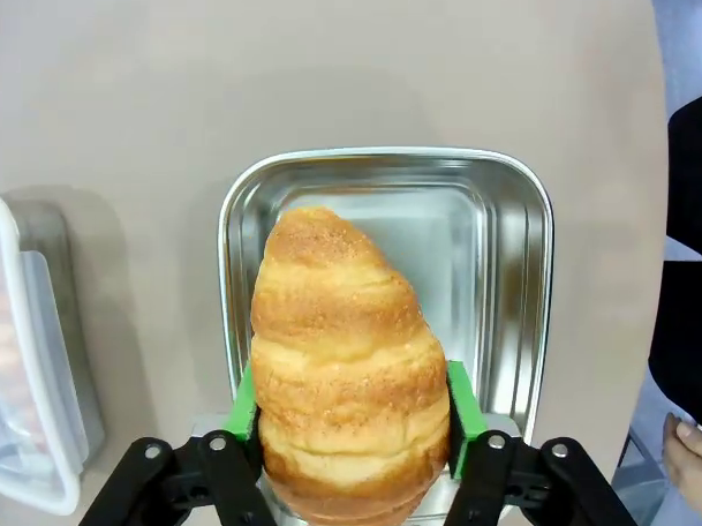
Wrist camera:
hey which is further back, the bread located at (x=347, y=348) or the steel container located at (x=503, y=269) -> the steel container
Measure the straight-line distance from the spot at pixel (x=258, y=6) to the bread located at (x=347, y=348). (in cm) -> ~18.2 cm
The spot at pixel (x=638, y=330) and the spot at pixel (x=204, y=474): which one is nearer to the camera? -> the spot at pixel (x=204, y=474)
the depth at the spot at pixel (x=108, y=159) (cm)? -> ~19.9 cm
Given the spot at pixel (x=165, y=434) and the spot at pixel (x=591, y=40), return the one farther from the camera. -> the spot at pixel (x=165, y=434)
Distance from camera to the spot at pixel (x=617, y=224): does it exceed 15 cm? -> yes
